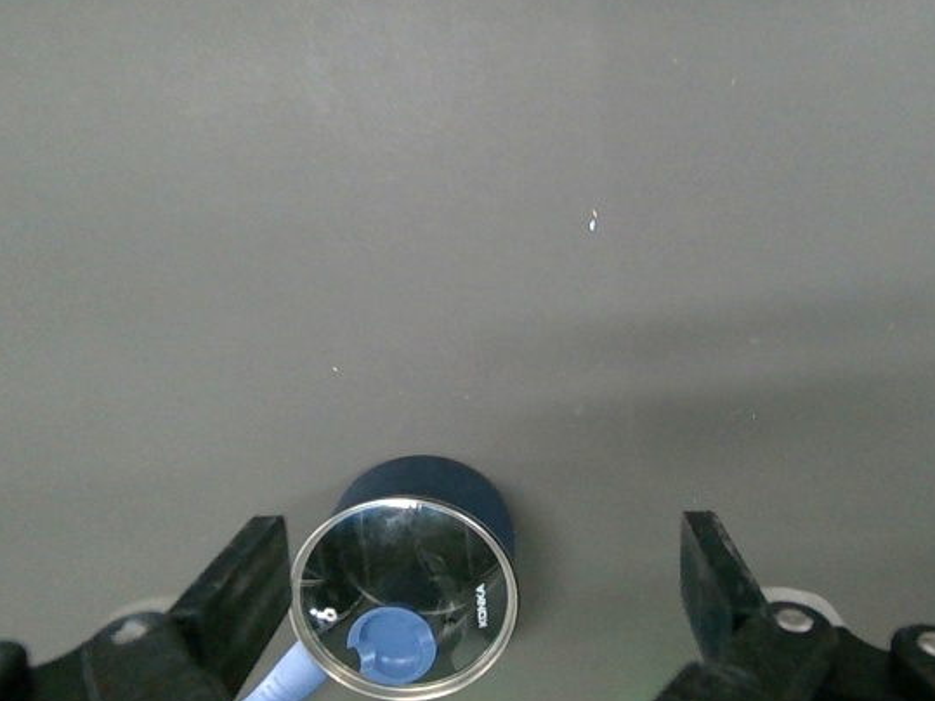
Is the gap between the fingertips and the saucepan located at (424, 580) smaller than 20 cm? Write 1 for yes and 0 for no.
0
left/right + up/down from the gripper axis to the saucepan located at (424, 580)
left by 7.1 cm, down by 18.0 cm
